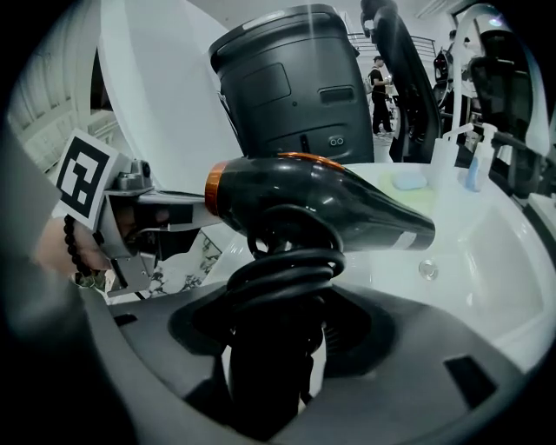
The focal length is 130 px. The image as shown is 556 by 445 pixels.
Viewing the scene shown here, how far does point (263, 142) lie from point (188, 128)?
0.276m

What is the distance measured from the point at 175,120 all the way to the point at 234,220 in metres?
0.362

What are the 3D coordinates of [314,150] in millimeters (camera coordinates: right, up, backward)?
(129, 255, -454)

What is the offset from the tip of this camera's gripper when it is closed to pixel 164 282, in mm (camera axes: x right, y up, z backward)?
(-378, -163, -223)

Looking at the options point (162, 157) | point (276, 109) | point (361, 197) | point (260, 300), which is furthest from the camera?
point (276, 109)

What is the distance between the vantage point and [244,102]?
37.6cm

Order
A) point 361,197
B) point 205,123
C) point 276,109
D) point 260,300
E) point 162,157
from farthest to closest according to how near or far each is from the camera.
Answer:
point 276,109 → point 205,123 → point 162,157 → point 361,197 → point 260,300

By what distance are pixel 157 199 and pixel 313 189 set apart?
5.21 inches

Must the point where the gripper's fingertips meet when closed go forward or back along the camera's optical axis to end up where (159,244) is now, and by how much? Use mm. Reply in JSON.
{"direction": "forward", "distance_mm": 22}

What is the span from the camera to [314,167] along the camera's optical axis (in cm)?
9.6

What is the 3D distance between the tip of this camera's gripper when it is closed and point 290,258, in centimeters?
4.4

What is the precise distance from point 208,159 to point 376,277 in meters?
0.471

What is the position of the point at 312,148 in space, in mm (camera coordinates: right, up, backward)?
(121, 262, -448)

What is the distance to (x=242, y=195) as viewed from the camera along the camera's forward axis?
0.101 meters

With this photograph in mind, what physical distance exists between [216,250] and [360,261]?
537 mm

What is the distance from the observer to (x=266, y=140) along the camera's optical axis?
463 millimetres

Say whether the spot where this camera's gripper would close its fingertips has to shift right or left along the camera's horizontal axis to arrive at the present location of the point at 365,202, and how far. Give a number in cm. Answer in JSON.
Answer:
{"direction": "right", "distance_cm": 7.7}

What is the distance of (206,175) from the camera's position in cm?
34.4

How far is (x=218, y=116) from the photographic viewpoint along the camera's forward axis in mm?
347

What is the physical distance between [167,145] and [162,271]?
0.388 m

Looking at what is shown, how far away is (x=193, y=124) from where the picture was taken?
0.280 m

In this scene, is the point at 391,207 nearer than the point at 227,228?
Yes

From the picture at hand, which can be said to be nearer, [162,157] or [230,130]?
[162,157]

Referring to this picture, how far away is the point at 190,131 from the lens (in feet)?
0.913

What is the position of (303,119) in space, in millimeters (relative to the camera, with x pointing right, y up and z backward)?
(82, 342, -387)

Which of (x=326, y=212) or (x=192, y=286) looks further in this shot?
(x=192, y=286)

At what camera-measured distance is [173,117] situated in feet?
0.746
